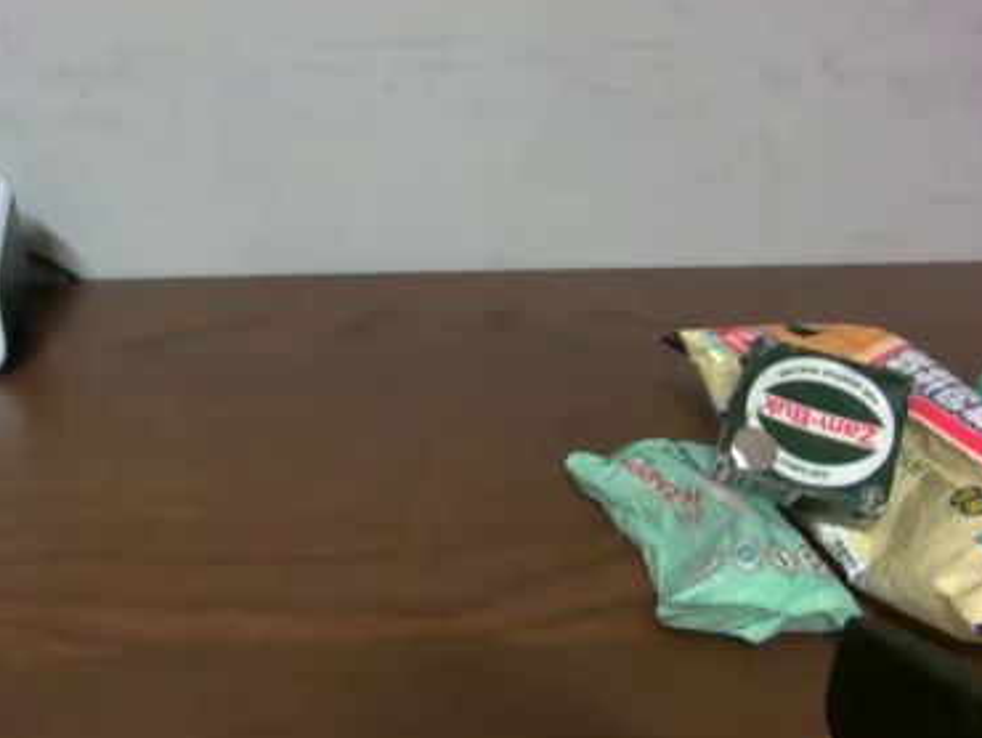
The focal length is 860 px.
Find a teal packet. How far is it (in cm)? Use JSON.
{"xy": [744, 582], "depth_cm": 30.7}
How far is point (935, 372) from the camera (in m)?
0.365
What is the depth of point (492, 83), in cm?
55.3
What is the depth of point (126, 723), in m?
0.294
